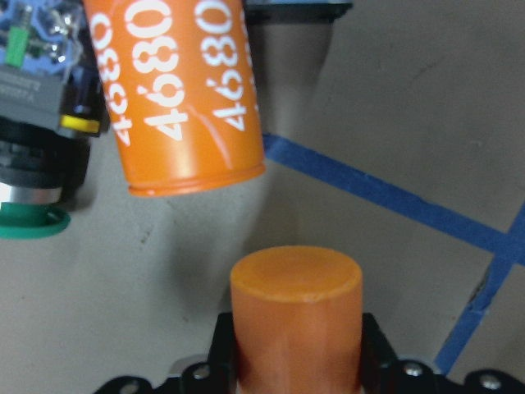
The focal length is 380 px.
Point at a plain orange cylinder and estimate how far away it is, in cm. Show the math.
Location: (298, 304)
Opposite edges: (234, 320), (361, 320)
Size in pixels = 361 - 234 = 127 px
Actual size ≈ 4.4 cm
Distance from the camera = focal length * actual size / size in pixels = 380 * 4.4 / 127 = 13.2 cm
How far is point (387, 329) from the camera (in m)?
0.176
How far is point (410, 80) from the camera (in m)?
0.153
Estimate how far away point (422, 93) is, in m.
0.154
